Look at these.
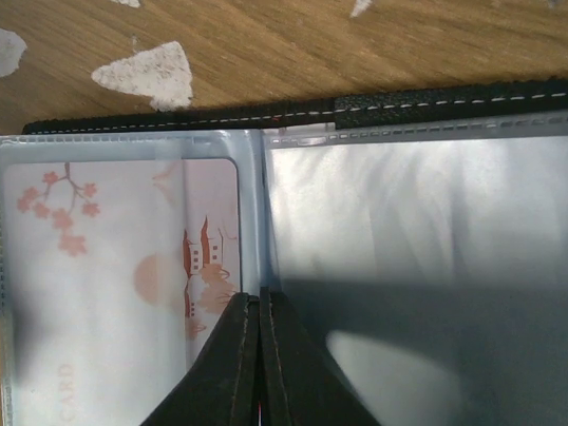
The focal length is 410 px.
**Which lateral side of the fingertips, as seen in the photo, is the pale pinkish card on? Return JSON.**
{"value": "left"}

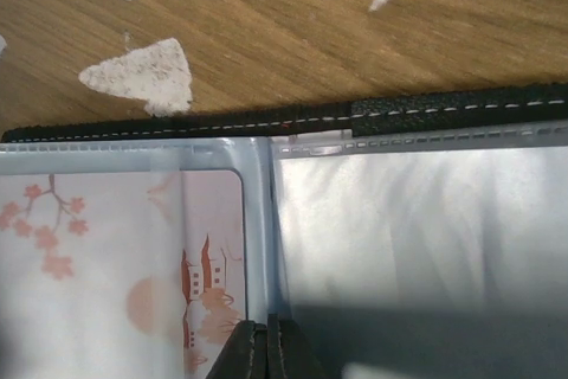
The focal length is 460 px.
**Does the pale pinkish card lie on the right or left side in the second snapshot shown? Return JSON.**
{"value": "left"}

